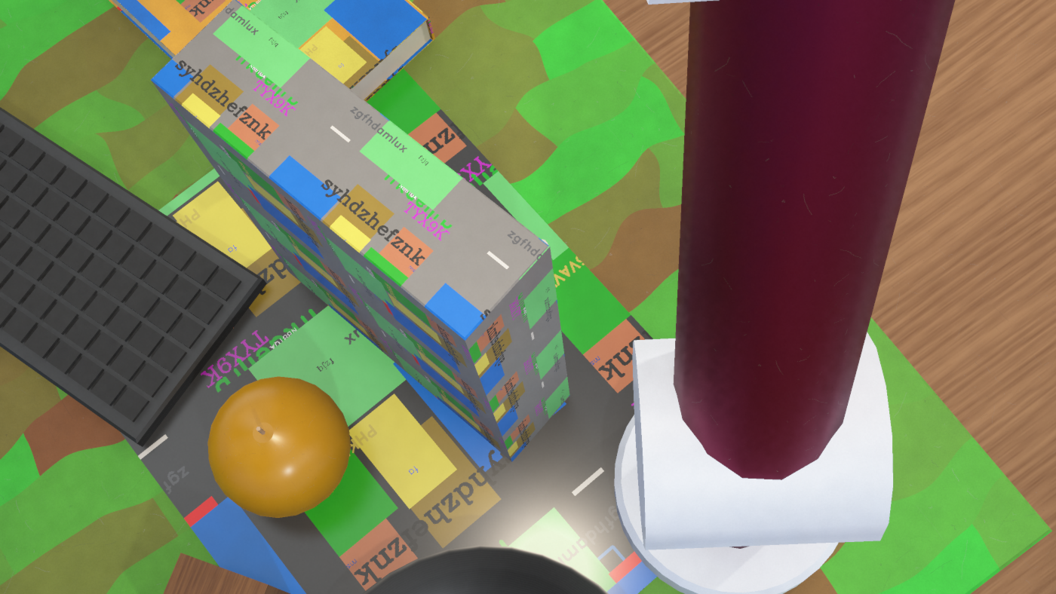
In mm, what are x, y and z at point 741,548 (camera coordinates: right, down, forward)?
(122, 144, 726)

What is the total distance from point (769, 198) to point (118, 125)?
590 mm

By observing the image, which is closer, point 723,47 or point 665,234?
point 723,47

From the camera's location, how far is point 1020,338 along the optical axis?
1649mm

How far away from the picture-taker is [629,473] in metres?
0.74

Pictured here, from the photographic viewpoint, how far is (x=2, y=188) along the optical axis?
2.804 feet

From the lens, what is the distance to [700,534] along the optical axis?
60.7 cm

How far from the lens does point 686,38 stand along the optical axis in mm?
1819

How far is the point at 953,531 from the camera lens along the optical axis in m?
0.76

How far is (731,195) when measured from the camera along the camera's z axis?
43.6cm

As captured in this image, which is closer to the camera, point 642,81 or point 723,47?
point 723,47

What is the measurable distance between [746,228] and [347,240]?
0.19 m

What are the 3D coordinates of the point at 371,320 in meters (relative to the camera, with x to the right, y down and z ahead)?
(-0.089, 0.014, 0.722)

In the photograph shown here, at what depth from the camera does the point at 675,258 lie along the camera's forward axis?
825 mm

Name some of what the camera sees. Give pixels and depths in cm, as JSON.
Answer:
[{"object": "box", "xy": [377, 226], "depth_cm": 55.5}]

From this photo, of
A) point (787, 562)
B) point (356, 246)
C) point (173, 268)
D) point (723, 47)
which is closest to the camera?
point (723, 47)

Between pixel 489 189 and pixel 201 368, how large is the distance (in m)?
0.22

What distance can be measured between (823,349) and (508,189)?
14.92 inches
